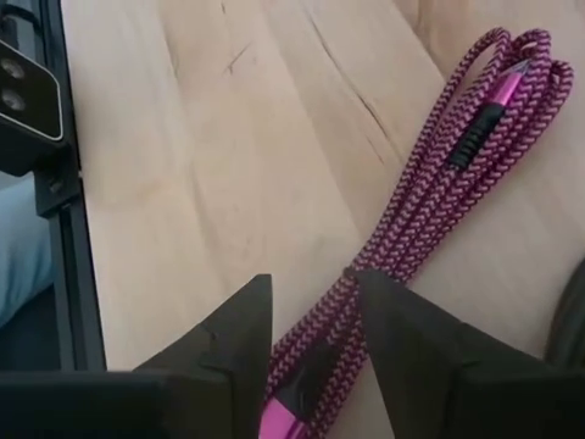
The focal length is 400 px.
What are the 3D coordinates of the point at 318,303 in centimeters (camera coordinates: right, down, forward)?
(0.7, 2.3, 11.0)

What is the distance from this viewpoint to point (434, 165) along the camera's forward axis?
107 millimetres

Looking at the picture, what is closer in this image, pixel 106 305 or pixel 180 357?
pixel 180 357

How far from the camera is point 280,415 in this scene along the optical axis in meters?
0.104

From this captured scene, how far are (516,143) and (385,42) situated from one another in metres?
0.053

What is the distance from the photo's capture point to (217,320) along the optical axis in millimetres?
74

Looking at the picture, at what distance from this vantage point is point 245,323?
0.073 metres

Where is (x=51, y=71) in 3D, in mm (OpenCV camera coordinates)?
(-110, -68, 178)

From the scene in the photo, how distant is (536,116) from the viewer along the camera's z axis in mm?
103

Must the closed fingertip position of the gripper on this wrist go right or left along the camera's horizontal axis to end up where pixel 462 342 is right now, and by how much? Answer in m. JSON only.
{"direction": "right", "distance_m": 0.021}

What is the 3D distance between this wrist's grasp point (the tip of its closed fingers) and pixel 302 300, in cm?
0.8

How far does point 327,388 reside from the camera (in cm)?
10.3

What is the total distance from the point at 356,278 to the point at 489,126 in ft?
0.174

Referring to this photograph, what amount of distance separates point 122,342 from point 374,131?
10.6 cm

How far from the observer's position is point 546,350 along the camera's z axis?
0.297ft

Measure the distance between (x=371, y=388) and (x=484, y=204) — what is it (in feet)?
0.188

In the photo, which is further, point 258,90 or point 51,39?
point 51,39

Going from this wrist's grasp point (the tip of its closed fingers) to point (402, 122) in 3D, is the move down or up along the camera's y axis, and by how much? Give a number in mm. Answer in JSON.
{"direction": "up", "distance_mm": 48}

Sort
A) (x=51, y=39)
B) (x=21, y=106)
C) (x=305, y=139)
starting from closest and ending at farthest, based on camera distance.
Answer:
(x=305, y=139), (x=21, y=106), (x=51, y=39)

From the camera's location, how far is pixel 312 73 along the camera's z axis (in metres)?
0.133

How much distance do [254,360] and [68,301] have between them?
0.102m

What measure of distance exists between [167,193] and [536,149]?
114 millimetres

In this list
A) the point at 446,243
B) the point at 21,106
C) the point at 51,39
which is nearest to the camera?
the point at 446,243

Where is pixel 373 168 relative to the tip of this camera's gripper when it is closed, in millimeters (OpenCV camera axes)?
(16, -34, 9)

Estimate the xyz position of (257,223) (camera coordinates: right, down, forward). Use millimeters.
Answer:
(-11, 1, 125)

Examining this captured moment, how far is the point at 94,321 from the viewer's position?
0.135 metres

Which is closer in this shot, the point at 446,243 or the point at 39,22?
the point at 446,243
